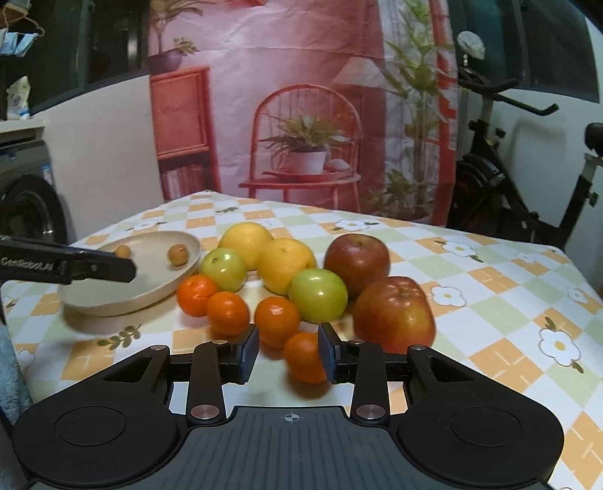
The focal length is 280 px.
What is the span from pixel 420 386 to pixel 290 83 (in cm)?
99.6

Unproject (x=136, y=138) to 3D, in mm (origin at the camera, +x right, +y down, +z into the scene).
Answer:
(-677, -557, 1033)

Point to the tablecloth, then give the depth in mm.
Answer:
(490, 339), 195 mm

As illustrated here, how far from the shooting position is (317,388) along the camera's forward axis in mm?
179

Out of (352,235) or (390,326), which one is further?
(352,235)

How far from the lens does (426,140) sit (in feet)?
3.31

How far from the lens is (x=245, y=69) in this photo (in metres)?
0.77

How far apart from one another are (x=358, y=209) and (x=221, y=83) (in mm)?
702

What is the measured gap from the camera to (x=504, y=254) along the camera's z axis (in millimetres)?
339

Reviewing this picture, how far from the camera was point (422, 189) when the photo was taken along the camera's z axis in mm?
1109

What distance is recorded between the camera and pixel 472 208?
1.10 metres

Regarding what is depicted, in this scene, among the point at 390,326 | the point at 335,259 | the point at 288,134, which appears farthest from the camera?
the point at 288,134

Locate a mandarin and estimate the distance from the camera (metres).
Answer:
(303,356), 0.168 metres

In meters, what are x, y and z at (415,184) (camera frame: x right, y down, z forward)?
(0.547, -0.341, 1.092)

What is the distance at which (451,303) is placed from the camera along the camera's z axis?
250mm

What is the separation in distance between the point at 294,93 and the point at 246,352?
96.3 cm

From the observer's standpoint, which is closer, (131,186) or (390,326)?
(390,326)

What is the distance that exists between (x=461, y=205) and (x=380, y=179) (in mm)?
488

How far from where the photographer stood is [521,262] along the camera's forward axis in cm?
31.1
